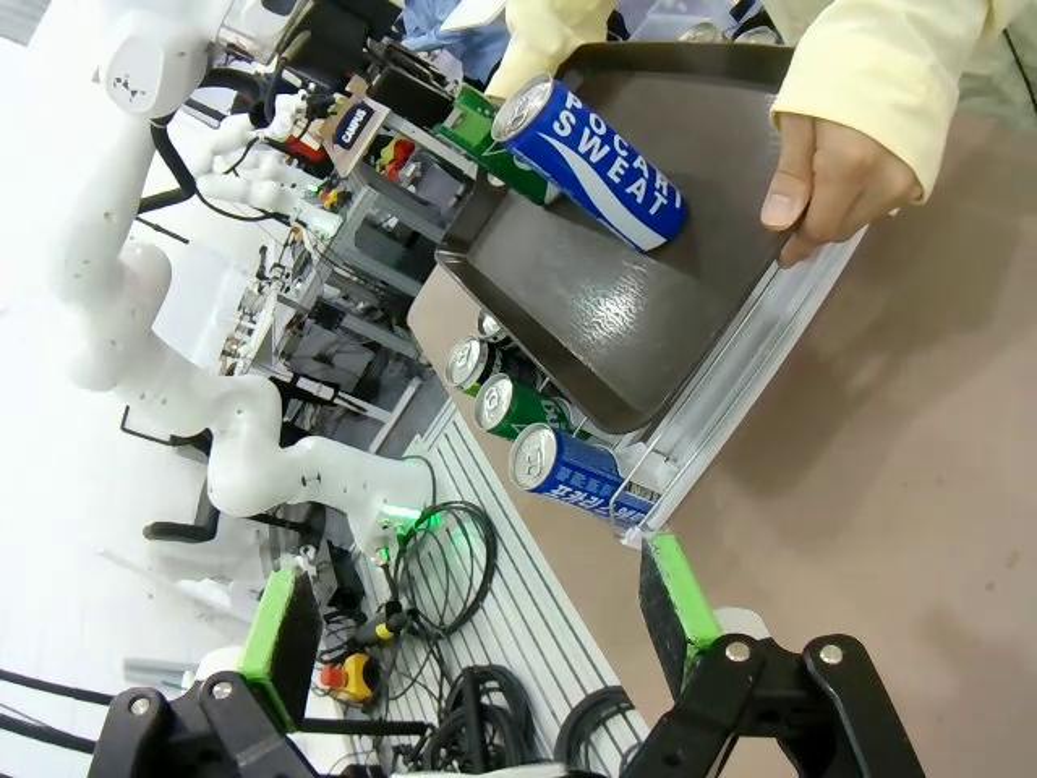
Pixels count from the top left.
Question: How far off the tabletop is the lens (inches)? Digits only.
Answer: 16.6

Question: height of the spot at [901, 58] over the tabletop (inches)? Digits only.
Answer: 7.9

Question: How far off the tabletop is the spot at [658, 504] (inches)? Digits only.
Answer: 0.8

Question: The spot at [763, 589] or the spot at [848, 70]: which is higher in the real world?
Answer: spot at [848, 70]

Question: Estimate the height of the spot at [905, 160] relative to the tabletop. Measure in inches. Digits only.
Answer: 6.9

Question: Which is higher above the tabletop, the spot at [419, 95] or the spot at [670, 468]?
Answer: spot at [419, 95]

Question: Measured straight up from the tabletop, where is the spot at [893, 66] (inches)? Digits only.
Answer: 7.9

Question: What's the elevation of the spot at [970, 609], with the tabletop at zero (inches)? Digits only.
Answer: 0.0

